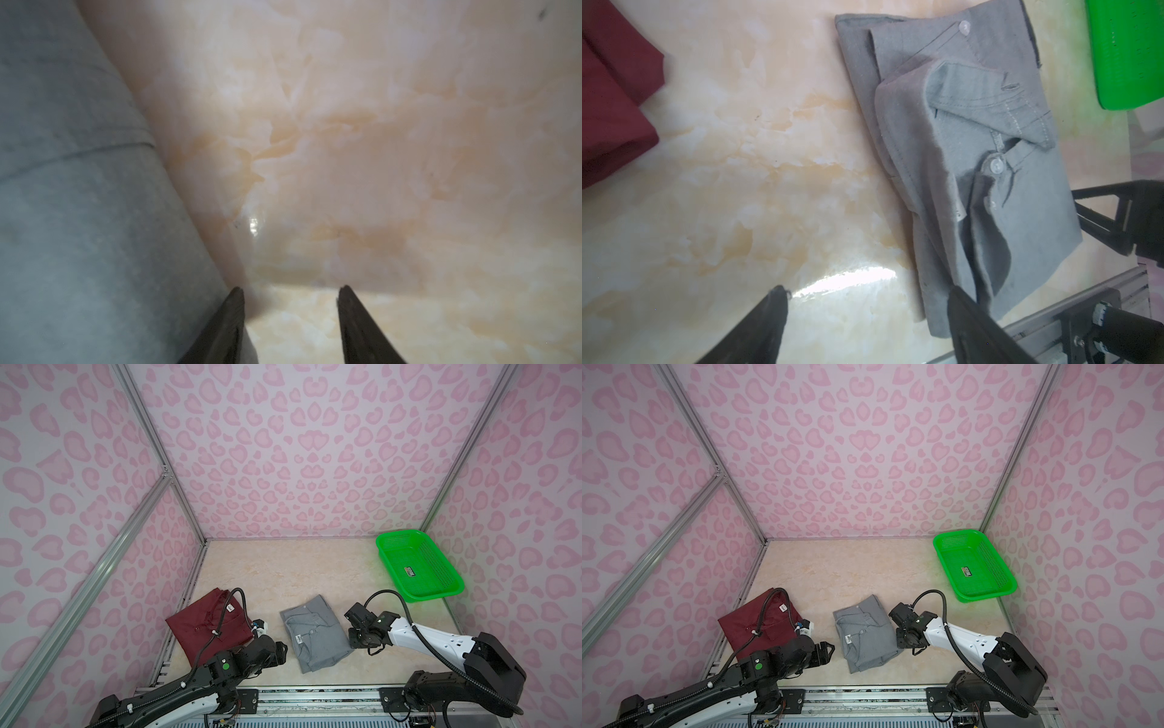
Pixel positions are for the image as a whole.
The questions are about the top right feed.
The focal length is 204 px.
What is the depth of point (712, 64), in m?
0.128
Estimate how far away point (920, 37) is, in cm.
15.4
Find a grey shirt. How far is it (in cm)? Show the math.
Location: (975, 158)
Edge pixels: (929, 18), (1019, 302)
Span in pixels = √((1019 - 929)² + (302 - 18)²) = 298 px
Real span ≈ 22.9 cm
Distance from the camera = focal length × real span / span in pixels = 204 × 22.9 / 298 = 15.7 cm
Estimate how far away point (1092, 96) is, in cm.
38.5
